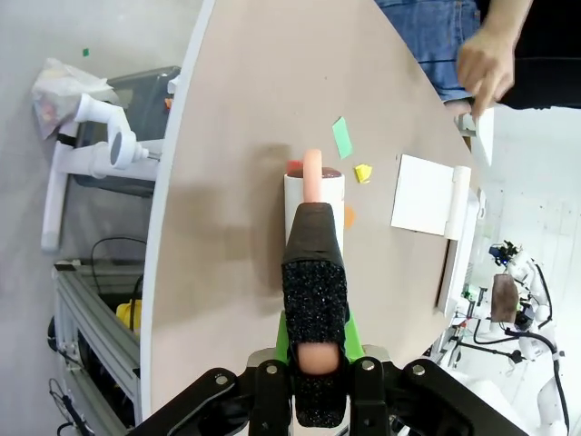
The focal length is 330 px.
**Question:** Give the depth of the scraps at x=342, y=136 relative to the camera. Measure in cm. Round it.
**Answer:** Roughly 31 cm

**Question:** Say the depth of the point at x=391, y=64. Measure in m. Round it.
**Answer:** Roughly 0.38 m

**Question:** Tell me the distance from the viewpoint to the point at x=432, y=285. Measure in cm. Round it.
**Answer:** Roughly 72 cm

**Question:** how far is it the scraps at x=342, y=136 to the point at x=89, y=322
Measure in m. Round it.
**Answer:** Roughly 0.53 m

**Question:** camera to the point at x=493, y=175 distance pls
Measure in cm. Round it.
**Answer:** Roughly 334 cm

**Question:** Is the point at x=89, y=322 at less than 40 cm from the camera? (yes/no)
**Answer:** No

